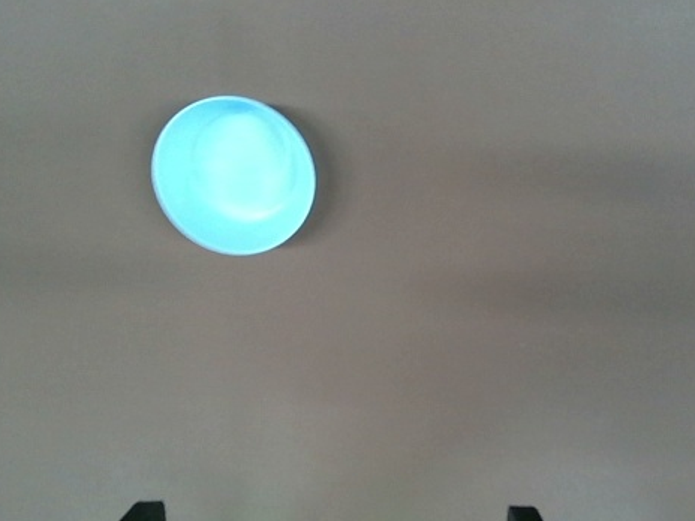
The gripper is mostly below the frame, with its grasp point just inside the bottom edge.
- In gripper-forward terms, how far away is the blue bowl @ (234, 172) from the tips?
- around 13.1 inches
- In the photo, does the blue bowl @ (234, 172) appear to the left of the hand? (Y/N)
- Y
